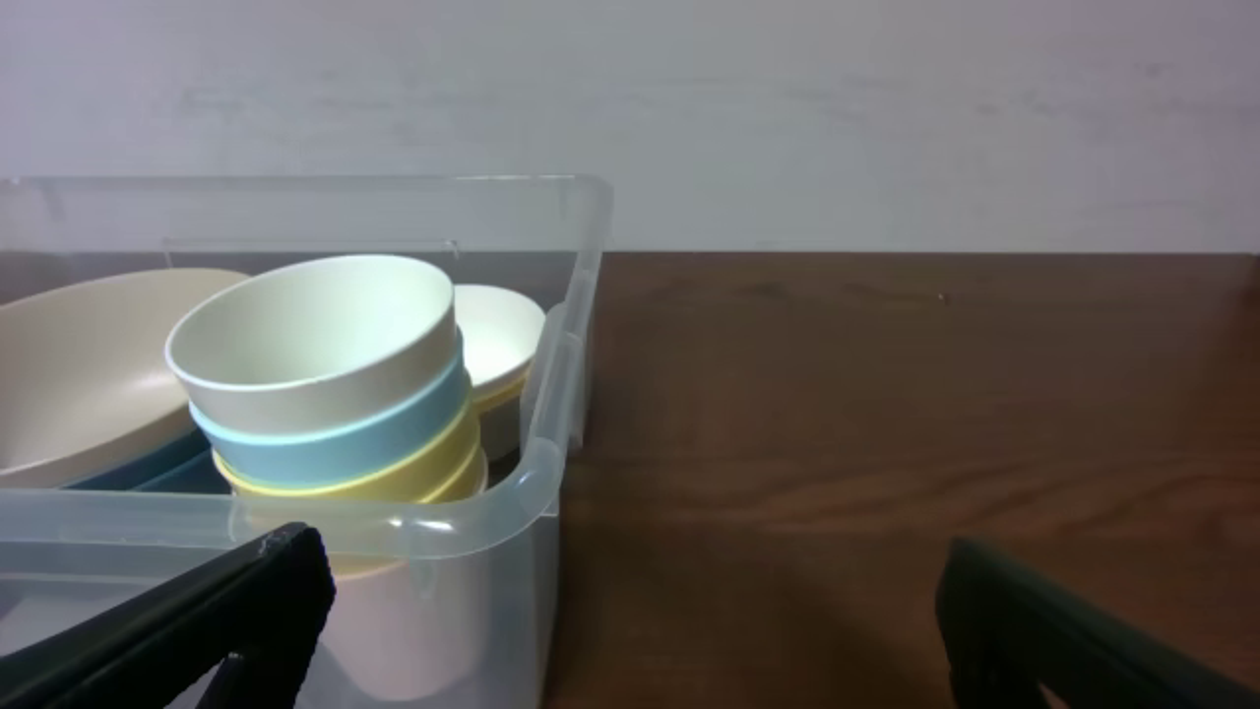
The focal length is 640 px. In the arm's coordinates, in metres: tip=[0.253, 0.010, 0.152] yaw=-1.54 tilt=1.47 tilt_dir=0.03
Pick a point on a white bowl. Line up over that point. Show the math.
White bowl: pixel (312, 345)
Spot straight below the gripper: below the picture
Gap right in the picture ≈ -0.096 m
Gap up in the picture ≈ 0.103 m
Picture right, in the arm's axes = (cos(yaw), sin(yaw)) = (cos(-1.54), sin(-1.54)) = (0.031, -1.000)
Picture up, in the arm's axes = (-sin(yaw), cos(yaw)) = (1.000, 0.031)
Move = gap right · picture right + gap up · picture up = -0.096 · (0.031, -1.000) + 0.103 · (1.000, 0.031) = (0.100, 0.099) m
Target = tip + move = (0.253, 0.010) + (0.100, 0.099) = (0.353, 0.109) m
Length of the move = √(0.100² + 0.099²) = 0.141 m
Lined up already (within 0.02 m)? 0.141 ≥ 0.02, so no
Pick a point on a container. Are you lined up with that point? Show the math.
Container: pixel (93, 544)
Spot straight below the gripper: below the picture
Gap right in the picture ≈ -0.119 m
Gap up in the picture ≈ 0.035 m
Picture right, in the arm's axes = (cos(yaw), sin(yaw)) = (cos(-1.54), sin(-1.54)) = (0.031, -1.000)
Picture up, in the arm's axes = (-sin(yaw), cos(yaw)) = (1.000, 0.031)
Move = gap right · picture right + gap up · picture up = -0.119 · (0.031, -1.000) + 0.035 · (1.000, 0.031) = (0.031, 0.120) m
Target = tip + move = (0.253, 0.010) + (0.031, 0.120) = (0.284, 0.130) m
Length of the move = √(0.031² + 0.120²) = 0.124 m
Lined up (within 0.02 m)? 0.124 ≥ 0.02, so no
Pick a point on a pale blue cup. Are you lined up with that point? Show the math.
Pale blue cup: pixel (321, 459)
Spot straight below the gripper: below the picture
Gap right in the picture ≈ -0.079 m
Gap up in the picture ≈ 0.062 m
Picture right, in the arm's axes = (cos(yaw), sin(yaw)) = (cos(-1.54), sin(-1.54)) = (0.031, -1.000)
Picture up, in the arm's axes = (-sin(yaw), cos(yaw)) = (1.000, 0.031)
Move = gap right · picture right + gap up · picture up = -0.079 · (0.031, -1.000) + 0.062 · (1.000, 0.031) = (0.060, 0.081) m
Target = tip + move = (0.253, 0.010) + (0.060, 0.081) = (0.313, 0.091) m
Length of the move = √(0.060² + 0.081²) = 0.101 m
Lined up (within 0.02 m)? 0.101 ≥ 0.02, so no
